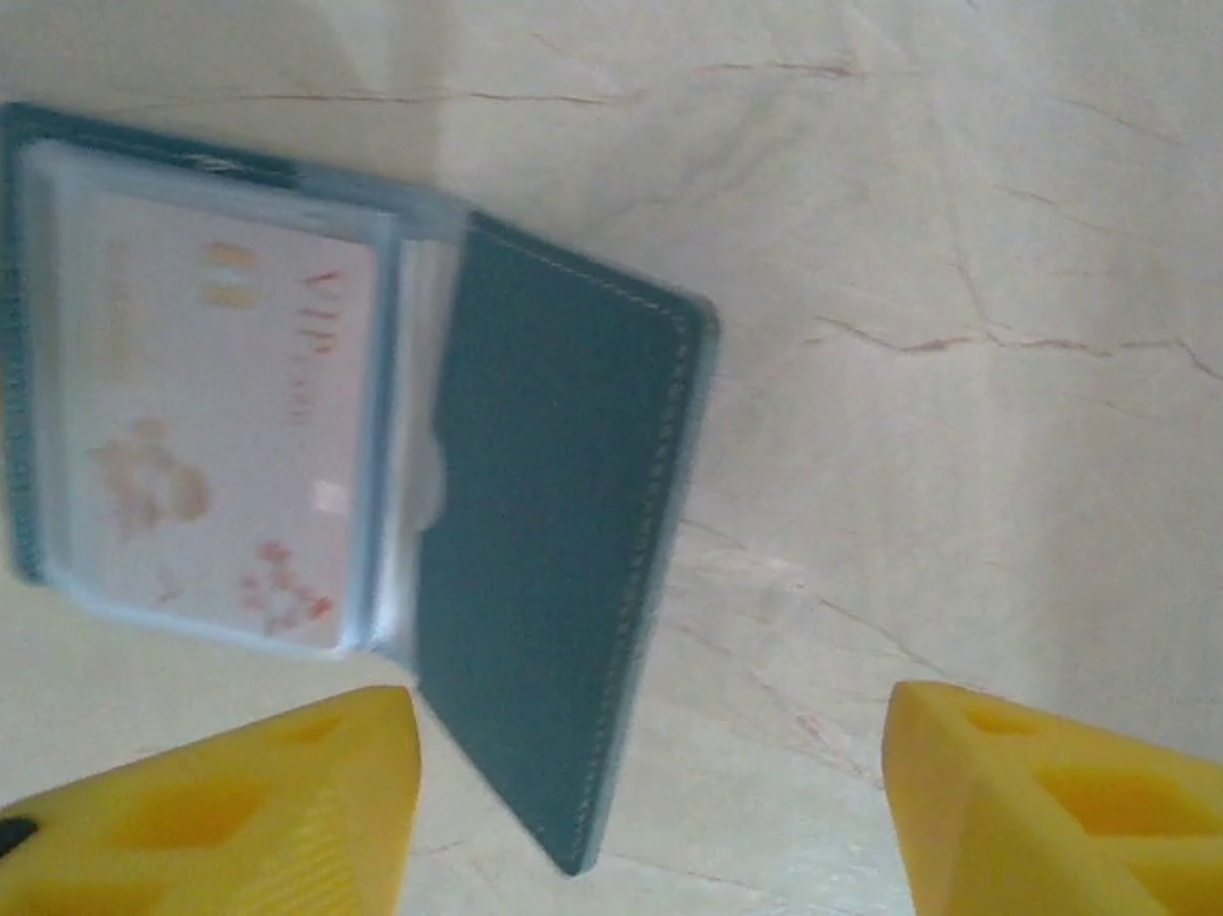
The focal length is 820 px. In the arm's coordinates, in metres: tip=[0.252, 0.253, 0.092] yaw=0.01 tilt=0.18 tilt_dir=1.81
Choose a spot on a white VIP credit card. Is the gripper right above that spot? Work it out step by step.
White VIP credit card: at (216, 331)
Spot straight below the gripper: (662, 477)
Gap right in the picture: about -0.084 m
Gap up in the picture: about 0.034 m
Picture right, in the arm's axes = (cos(yaw), sin(yaw)) = (cos(0.01), sin(0.01)) = (1.000, 0.010)
Picture up, in the arm's axes = (-sin(yaw), cos(yaw)) = (-0.010, 1.000)
Move = gap right * picture right + gap up * picture up = -0.084 * (1.000, 0.010) + 0.034 * (-0.010, 1.000) = (-0.084, 0.033) m
Goal = tip + move = (0.252, 0.253) + (-0.084, 0.033) = (0.168, 0.286) m
Length of the move = sqrt((-0.084)^2 + 0.033^2) = 0.090 m
Lined up (within 0.02 m)? 0.090 >= 0.02, so no
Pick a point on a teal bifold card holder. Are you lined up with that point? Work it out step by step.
Teal bifold card holder: at (322, 413)
Spot straight below the gripper: (662, 477)
Gap right in the picture: about -0.065 m
Gap up in the picture: about 0.018 m
Picture right, in the arm's axes = (cos(yaw), sin(yaw)) = (cos(0.01), sin(0.01)) = (1.000, 0.010)
Picture up, in the arm's axes = (-sin(yaw), cos(yaw)) = (-0.010, 1.000)
Move = gap right * picture right + gap up * picture up = -0.065 * (1.000, 0.010) + 0.018 * (-0.010, 1.000) = (-0.065, 0.017) m
Goal = tip + move = (0.252, 0.253) + (-0.065, 0.017) = (0.187, 0.270) m
Length of the move = sqrt((-0.065)^2 + 0.017^2) = 0.067 m
Lined up (within 0.02 m)? 0.067 >= 0.02, so no
